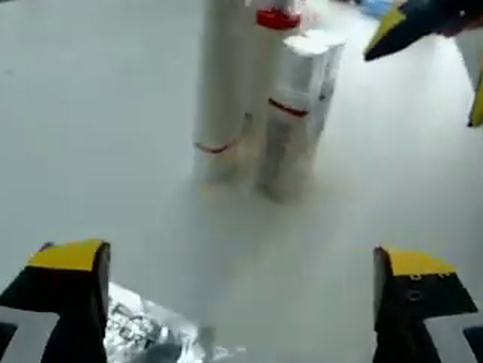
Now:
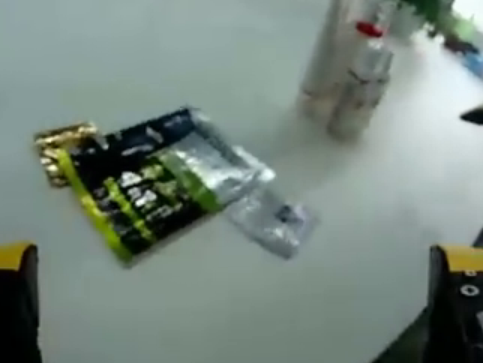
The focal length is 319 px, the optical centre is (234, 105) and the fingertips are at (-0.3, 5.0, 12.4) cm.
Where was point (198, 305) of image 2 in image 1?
out of view
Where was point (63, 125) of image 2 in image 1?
out of view
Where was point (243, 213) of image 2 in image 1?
out of view
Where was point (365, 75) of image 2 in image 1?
[298, 102]
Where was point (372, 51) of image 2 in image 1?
[298, 58]
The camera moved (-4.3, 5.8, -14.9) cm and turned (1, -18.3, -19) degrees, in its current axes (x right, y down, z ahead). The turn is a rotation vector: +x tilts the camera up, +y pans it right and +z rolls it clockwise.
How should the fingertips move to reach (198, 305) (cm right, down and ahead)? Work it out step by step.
Match in image 1: out of view, so can't triangulate
Depth ≈ 17.5 cm
Right of the camera ≈ -2.3 cm
Down from the camera ≈ 12.8 cm
From the fingertips = (right, down, depth) - fingertips = (-2.3, 12.8, 17.5) - (-0.3, 5.0, 12.4) = (-2.0, 7.8, 5.1) cm
Would closing now pinch that exact spot? no
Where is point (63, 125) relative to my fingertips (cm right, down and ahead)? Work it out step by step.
Match in image 1: out of view, so can't triangulate
Depth ≈ 27.8 cm
Right of the camera ≈ -16.6 cm
Down from the camera ≈ 1.9 cm
From the fingertips = (right, down, depth) - fingertips = (-16.6, 1.9, 27.8) - (-0.3, 5.0, 12.4) = (-16.3, -3.1, 15.4) cm
Would closing now pinch that exact spot? no
